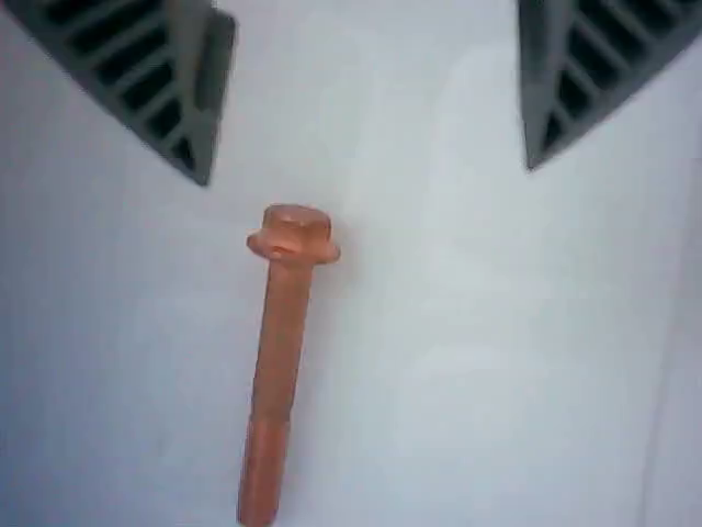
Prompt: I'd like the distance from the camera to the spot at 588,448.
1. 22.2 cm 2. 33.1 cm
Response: 1

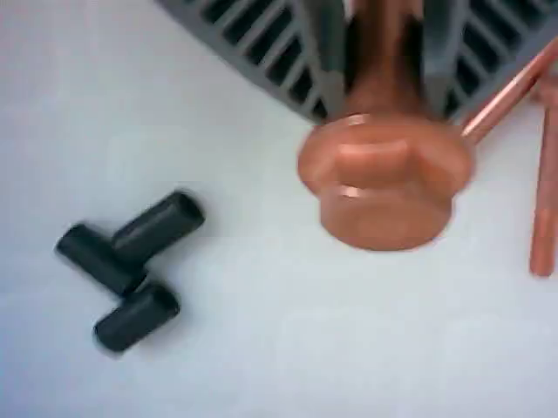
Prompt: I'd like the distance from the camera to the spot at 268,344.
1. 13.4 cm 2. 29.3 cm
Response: 2

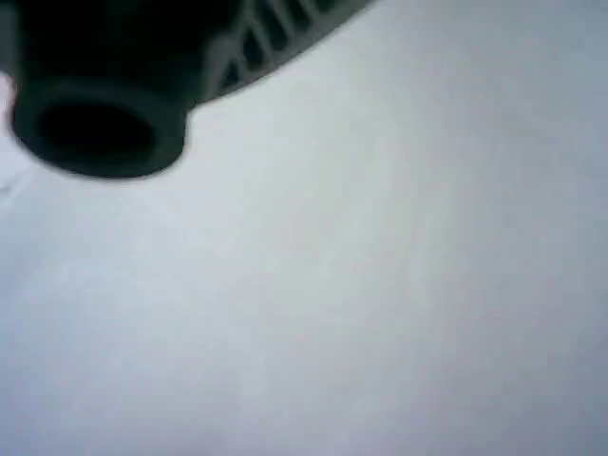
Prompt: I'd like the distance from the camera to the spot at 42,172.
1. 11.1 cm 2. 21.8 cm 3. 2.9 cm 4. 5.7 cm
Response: 2

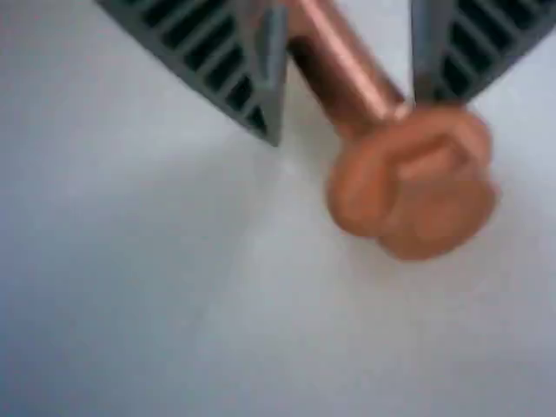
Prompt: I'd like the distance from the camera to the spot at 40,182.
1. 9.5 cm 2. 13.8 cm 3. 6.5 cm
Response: 2

